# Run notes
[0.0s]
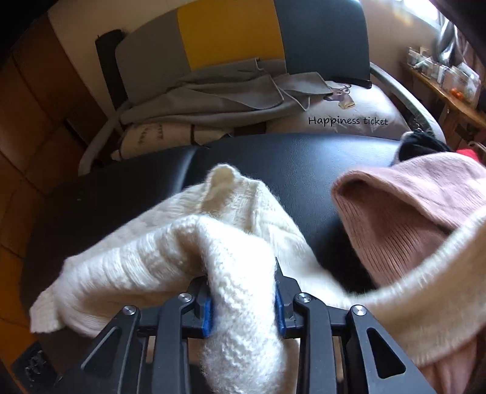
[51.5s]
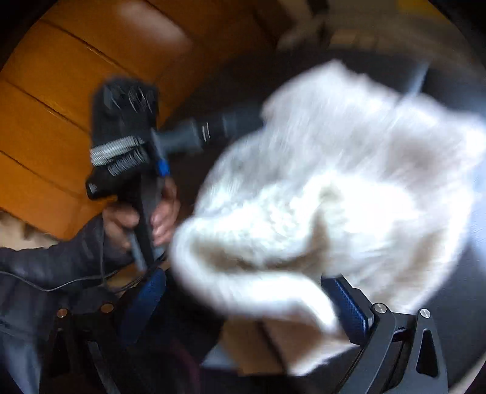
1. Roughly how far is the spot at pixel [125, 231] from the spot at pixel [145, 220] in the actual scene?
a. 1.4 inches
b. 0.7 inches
a
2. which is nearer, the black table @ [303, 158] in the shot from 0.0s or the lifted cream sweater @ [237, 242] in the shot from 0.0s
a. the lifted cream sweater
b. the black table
a
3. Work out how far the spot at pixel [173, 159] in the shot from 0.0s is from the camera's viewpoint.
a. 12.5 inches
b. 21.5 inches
a
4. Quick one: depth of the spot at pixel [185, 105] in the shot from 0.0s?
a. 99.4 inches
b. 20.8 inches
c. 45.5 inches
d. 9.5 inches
b
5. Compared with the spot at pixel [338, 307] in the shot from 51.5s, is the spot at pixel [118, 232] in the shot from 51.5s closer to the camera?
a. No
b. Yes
a
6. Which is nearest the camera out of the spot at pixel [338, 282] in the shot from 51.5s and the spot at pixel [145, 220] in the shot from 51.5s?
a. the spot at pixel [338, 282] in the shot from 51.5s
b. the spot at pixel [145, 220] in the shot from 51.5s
a
